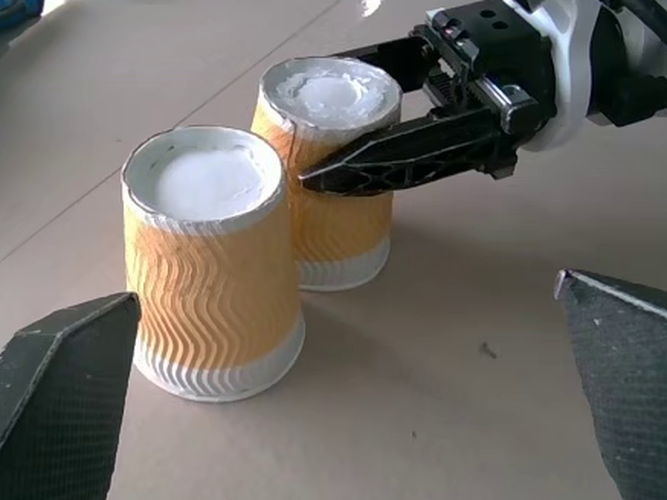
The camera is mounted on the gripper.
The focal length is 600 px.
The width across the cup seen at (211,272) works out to 5.8cm.
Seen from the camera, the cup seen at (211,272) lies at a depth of 19.3cm.
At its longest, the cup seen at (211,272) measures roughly 10.3cm.
